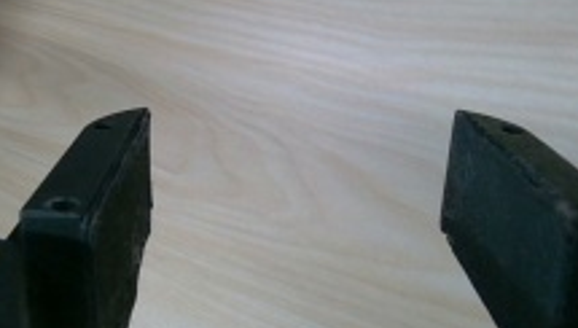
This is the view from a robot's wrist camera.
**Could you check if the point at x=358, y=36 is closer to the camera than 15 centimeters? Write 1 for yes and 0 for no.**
0

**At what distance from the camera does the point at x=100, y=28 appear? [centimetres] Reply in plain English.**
The estimated depth of the point at x=100, y=28 from the camera is 30.4 centimeters.

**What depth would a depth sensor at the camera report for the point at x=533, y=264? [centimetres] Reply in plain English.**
The z-distance from the camera to the point at x=533, y=264 is 8.0 centimeters.

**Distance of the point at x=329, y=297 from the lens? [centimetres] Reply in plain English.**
The camera sees the point at x=329, y=297 at a depth of 21.5 centimeters.

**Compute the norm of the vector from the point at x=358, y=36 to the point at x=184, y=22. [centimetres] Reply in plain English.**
Between the point at x=358, y=36 and the point at x=184, y=22, the distance is 9.2 centimeters.

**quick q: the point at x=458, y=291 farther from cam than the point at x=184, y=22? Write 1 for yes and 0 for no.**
0

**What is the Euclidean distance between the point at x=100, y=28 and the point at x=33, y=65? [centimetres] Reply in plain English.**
The vector from the point at x=100, y=28 to the point at x=33, y=65 has a length of 4.9 centimeters.

